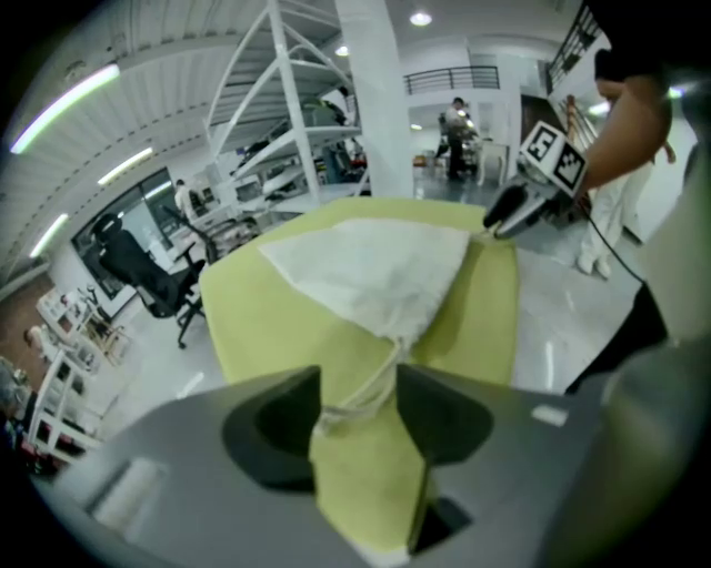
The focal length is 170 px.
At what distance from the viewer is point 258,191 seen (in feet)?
13.885

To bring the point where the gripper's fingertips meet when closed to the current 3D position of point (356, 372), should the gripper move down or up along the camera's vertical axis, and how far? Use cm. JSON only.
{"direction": "down", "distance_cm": 2.2}

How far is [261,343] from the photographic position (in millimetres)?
170

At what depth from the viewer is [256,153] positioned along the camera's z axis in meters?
1.251

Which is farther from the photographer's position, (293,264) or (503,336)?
(293,264)

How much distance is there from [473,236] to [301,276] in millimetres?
308

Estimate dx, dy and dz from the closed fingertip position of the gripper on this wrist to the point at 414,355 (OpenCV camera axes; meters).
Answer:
(0.044, 0.011, 0.029)

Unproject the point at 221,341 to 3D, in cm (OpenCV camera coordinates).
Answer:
(-18.0, 7.5, 17.9)

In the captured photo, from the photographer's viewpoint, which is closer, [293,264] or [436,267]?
[436,267]

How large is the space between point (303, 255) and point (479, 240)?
31.4cm

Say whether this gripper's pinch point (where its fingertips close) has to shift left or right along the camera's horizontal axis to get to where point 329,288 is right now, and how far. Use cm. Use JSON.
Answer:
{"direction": "left", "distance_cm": 4.1}

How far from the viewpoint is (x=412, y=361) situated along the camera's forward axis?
135mm

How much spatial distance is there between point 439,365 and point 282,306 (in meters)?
0.195

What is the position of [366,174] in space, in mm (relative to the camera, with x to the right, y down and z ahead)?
(63, -780, 1046)

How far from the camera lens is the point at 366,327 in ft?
0.498

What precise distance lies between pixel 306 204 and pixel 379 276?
39.70 inches

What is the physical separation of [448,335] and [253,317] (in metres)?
0.236

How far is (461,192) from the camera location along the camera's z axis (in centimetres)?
193.8

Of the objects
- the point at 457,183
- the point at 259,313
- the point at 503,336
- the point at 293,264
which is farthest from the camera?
the point at 457,183

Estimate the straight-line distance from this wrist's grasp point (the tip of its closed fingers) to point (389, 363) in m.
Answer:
0.025

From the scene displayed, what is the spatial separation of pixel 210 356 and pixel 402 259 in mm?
1441

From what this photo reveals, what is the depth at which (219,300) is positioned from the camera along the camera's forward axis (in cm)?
25.1

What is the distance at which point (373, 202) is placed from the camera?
52.9 cm

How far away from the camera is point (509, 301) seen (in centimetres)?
16.0

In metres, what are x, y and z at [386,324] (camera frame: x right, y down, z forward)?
(0.026, 0.035, 0.143)

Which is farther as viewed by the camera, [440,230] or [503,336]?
[440,230]

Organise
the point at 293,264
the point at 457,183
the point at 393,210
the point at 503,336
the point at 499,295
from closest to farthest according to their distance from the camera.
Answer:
the point at 503,336
the point at 499,295
the point at 293,264
the point at 393,210
the point at 457,183
